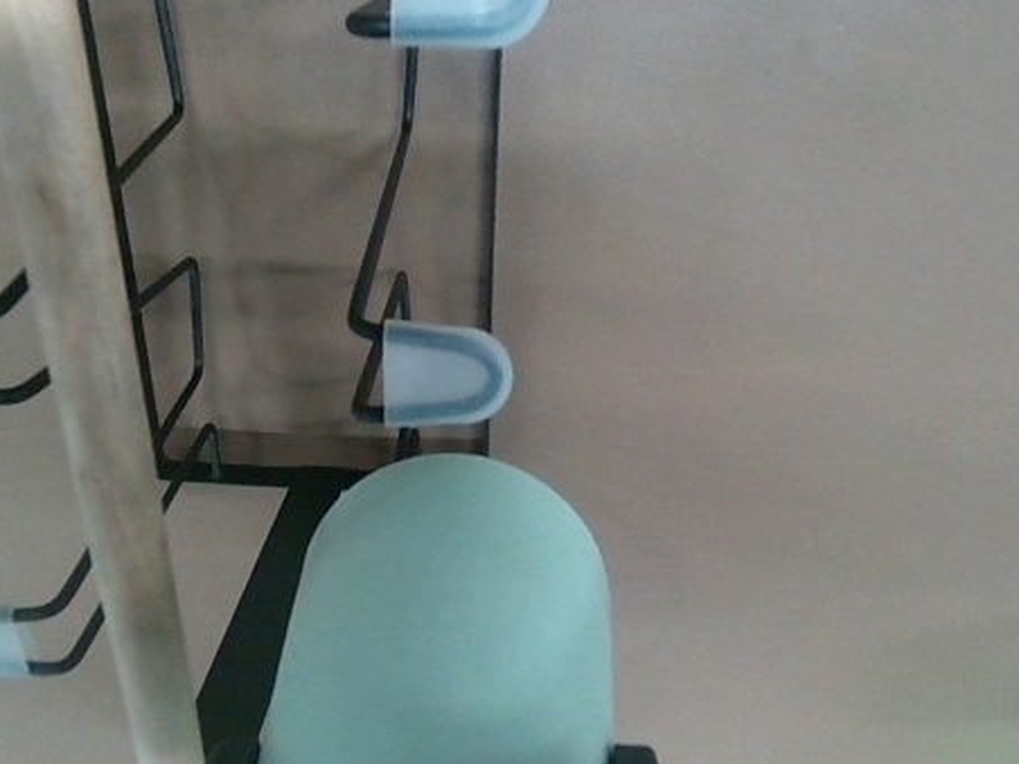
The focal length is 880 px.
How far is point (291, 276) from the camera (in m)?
0.304
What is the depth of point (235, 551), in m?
0.361
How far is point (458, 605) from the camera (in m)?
0.146
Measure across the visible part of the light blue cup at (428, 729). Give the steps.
True span ≈ 5.7 cm
Edge pixels: (264, 728), (611, 732)
Span in pixels = √((611 - 264)² + (732 - 728)²) = 347 px
